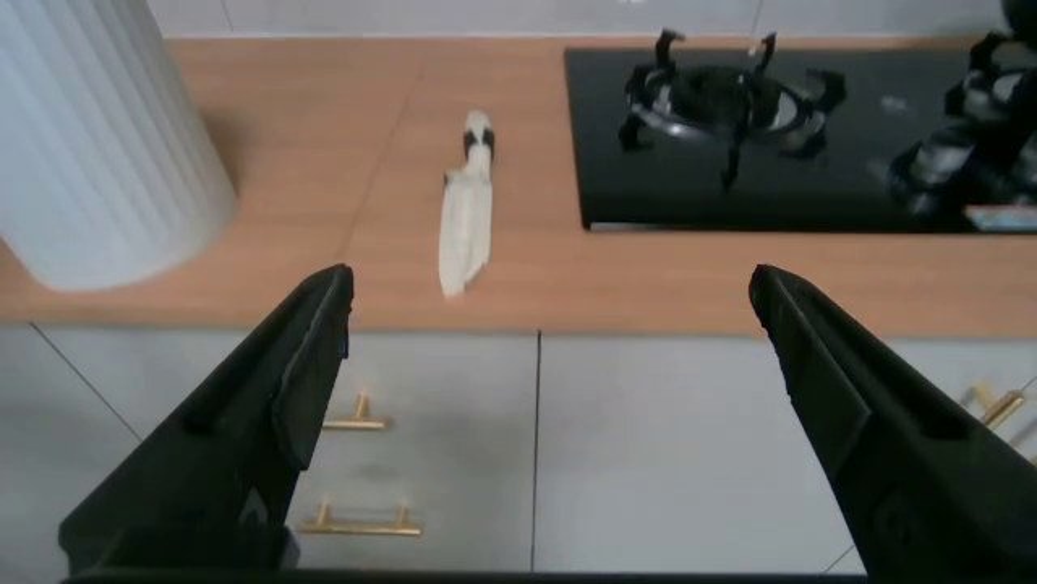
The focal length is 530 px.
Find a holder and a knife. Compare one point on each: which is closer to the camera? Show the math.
Holder: pixel (98, 146), depth ≈ 33.5 cm
Knife: pixel (465, 226), depth ≈ 41.5 cm
Compare the depths: 33.5 < 41.5
Closer to the camera: holder
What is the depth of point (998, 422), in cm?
43.9
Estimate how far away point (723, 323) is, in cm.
36.1
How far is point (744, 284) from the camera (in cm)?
38.3
